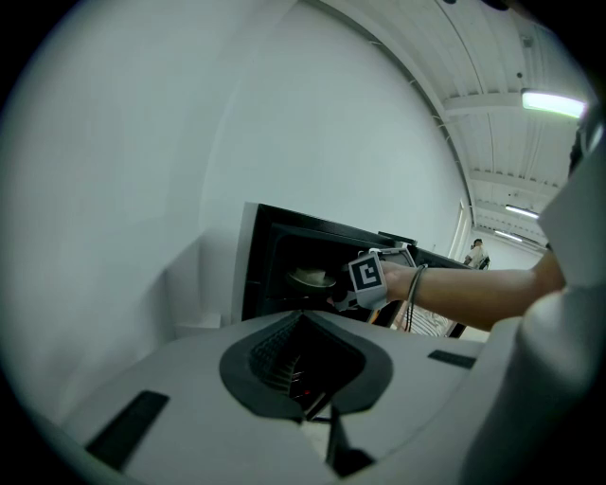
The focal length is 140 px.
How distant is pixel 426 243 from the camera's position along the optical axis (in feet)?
4.855

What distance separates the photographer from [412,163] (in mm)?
987

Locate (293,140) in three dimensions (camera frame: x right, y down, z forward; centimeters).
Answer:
(-4.7, -48.7, 60.2)

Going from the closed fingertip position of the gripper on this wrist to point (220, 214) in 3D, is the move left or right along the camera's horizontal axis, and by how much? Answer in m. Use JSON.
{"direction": "left", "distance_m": 0.375}

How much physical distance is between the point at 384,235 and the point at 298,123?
2.147 ft

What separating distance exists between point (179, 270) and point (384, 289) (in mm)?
743

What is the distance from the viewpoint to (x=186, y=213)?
0.481 metres

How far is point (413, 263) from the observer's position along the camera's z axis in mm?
238

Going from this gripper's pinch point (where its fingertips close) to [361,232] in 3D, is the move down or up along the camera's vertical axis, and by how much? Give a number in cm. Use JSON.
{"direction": "up", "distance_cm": 7.1}

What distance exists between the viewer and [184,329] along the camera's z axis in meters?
0.548

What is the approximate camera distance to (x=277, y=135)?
57.0cm

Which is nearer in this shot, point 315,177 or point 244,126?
point 244,126

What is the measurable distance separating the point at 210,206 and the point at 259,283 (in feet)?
1.776

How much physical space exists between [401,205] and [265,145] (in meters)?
1.106

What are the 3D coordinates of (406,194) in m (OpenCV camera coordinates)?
(0.894, -0.408, 1.041)

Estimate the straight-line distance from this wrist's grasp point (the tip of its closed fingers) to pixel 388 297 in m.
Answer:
0.151

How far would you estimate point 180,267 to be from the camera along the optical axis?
51.3 cm

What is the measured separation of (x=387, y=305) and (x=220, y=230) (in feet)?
2.282

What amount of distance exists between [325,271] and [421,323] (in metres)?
1.301

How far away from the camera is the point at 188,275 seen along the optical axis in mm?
540

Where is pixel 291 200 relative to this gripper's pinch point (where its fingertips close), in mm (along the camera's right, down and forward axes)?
(-66, -259, 576)

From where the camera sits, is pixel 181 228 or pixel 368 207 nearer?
pixel 181 228

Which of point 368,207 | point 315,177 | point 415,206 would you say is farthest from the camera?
point 415,206

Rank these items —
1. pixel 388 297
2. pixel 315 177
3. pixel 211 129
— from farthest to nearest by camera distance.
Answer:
pixel 315 177 > pixel 211 129 > pixel 388 297

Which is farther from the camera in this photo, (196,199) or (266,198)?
(266,198)

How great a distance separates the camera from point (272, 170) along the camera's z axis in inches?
24.01

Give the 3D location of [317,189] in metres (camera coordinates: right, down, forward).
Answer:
(0.078, -0.274, 0.724)
